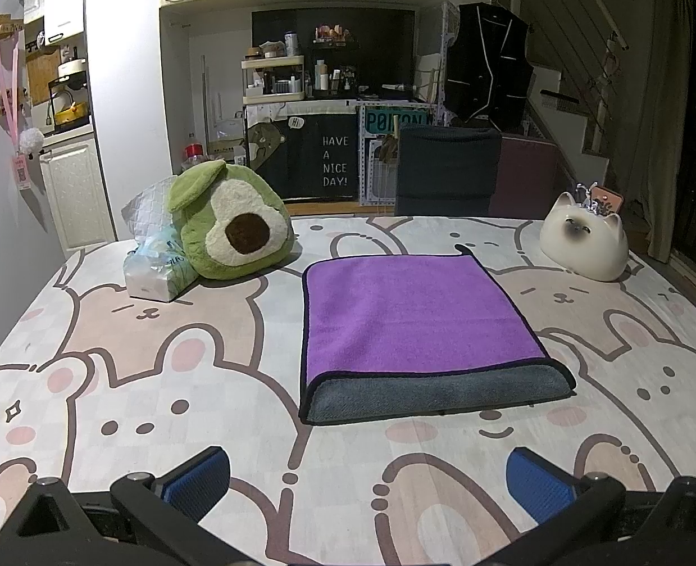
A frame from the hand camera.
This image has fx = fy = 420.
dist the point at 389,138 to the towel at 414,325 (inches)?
72.5 in.

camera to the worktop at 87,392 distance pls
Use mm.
411 mm.

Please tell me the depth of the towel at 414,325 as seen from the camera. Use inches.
20.1 in.

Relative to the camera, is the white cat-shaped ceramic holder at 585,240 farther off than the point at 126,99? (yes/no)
No.

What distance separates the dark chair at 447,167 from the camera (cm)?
139.1 cm.

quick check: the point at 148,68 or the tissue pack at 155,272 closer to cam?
The tissue pack at 155,272.

